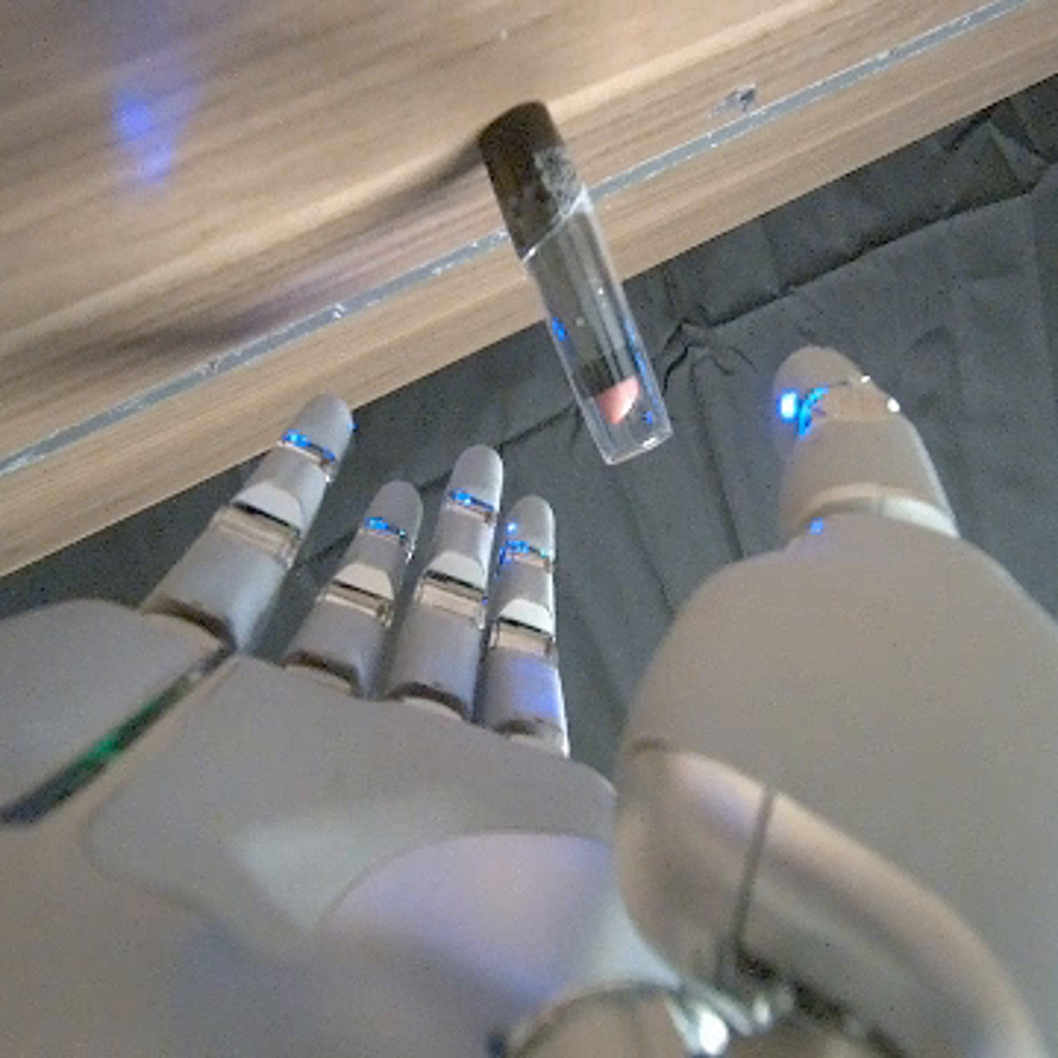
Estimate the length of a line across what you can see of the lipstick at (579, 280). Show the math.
True span ≈ 1.7 cm
Edges: (542, 295), (611, 268)
Span in the image = √((611 − 542)² + (295 − 268)²) = 74 px
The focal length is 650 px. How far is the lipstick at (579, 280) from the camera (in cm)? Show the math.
Distance = focal length × true span ÷ span in the image = 650 × 1.7 ÷ 74 = 14.9 cm
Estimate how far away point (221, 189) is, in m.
0.121
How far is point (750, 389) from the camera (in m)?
0.643
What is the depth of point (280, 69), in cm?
9.8
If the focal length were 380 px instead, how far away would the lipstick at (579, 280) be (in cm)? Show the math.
Distance = focal length × true span ÷ span in the image = 380 × 1.7 ÷ 74 = 8.7 cm
